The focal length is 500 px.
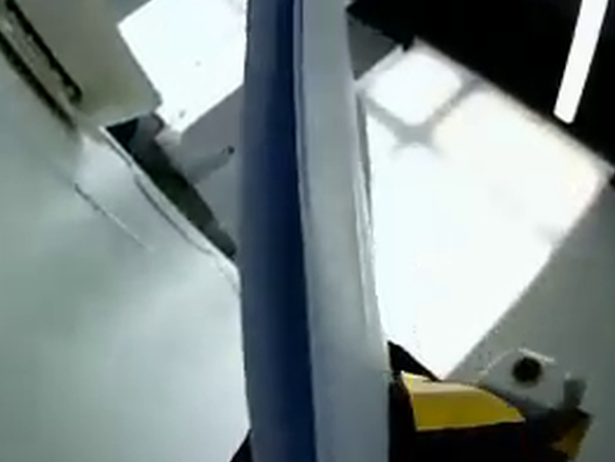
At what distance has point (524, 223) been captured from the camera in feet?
8.541

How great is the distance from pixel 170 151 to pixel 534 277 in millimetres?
2129

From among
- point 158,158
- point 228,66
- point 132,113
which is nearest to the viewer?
point 132,113

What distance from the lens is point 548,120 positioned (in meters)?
2.856

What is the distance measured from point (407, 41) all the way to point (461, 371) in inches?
92.00

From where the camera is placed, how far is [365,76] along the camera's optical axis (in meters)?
3.277

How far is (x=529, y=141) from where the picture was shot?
2.814m

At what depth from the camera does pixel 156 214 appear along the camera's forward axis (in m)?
0.930

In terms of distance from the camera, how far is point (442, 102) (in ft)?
10.080

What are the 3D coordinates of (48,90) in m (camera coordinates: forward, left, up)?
(0.592, 0.362, 0.174)

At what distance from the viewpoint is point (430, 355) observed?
7.948 ft

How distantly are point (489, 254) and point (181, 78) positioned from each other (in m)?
2.590

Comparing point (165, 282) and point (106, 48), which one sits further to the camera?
point (106, 48)

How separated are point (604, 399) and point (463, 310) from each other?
896 mm

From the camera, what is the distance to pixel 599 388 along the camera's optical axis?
210.0cm

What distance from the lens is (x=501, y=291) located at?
2.469 m

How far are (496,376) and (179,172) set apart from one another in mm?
2504

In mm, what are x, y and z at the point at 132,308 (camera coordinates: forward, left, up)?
(374, 139, -64)

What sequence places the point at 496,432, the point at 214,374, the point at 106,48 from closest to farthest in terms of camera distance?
1. the point at 496,432
2. the point at 214,374
3. the point at 106,48

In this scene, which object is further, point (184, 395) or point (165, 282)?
point (165, 282)

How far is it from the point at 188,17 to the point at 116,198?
3851 mm

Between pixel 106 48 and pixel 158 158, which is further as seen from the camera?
pixel 158 158

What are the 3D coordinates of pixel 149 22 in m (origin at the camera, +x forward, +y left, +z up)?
(4.056, 1.497, 1.819)
